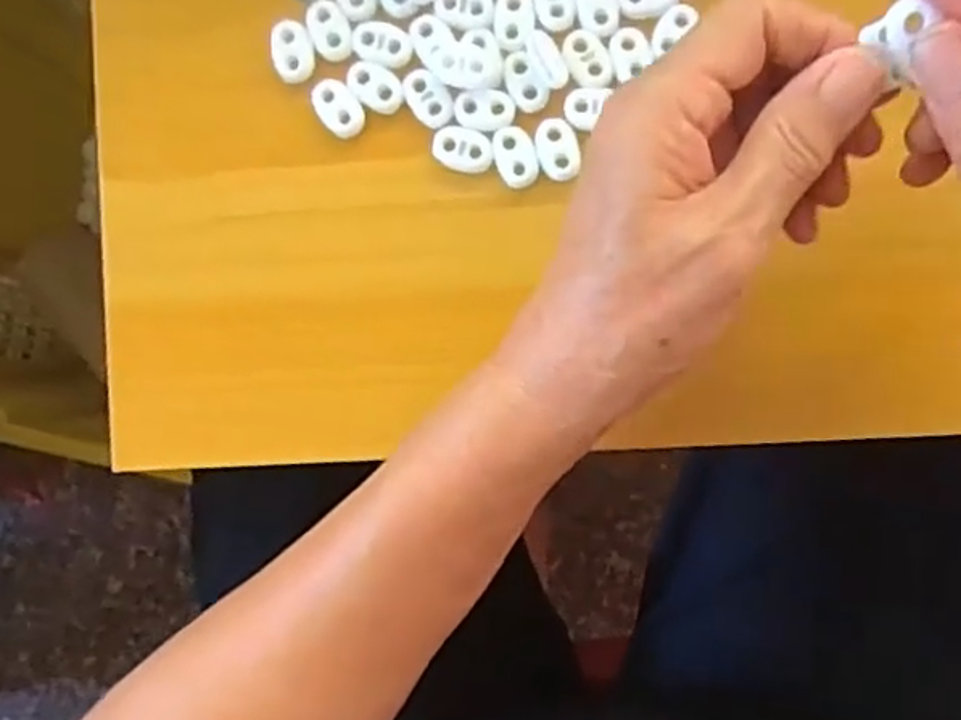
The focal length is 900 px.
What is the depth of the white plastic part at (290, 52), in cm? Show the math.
Endpoints: (292, 19), (292, 86)
True size ≈ 2.5 cm
Size in pixels = 86 − 19 = 67 px
Depth = focal length × true size / size in pixels = 900 × 2.5 / 67 = 33.6 cm
